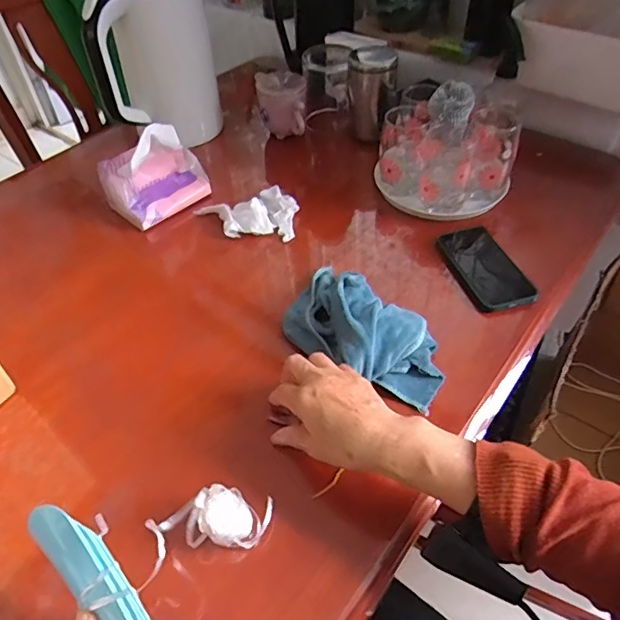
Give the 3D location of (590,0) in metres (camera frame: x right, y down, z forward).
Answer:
(0.384, -0.423, 0.711)

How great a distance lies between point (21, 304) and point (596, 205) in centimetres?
83.8

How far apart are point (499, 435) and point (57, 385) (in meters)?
0.602

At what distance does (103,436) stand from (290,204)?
0.387 metres

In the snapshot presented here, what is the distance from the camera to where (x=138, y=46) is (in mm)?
748

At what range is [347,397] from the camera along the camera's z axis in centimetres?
41.7

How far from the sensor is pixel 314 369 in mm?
446

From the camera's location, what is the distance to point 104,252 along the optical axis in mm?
681

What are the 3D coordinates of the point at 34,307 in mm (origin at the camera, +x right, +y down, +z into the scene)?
(-335, -3, 620)

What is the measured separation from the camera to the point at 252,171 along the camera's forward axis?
3.020 feet

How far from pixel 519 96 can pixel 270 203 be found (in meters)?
0.428

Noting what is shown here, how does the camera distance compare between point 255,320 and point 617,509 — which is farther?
point 255,320

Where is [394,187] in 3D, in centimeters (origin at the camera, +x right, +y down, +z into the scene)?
(11.9, -17.1, 71.9)

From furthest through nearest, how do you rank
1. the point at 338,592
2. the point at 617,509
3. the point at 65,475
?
1. the point at 65,475
2. the point at 338,592
3. the point at 617,509

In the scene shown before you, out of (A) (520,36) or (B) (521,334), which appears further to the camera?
(A) (520,36)

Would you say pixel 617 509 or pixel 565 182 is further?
pixel 565 182

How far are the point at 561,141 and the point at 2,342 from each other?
0.852 metres

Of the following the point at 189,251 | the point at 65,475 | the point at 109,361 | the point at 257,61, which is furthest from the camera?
the point at 257,61

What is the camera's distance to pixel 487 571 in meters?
0.357

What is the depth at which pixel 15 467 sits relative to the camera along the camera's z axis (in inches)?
18.40

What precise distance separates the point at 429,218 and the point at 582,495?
452 millimetres

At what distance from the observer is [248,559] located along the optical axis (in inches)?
16.18

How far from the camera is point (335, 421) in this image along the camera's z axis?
39.9cm
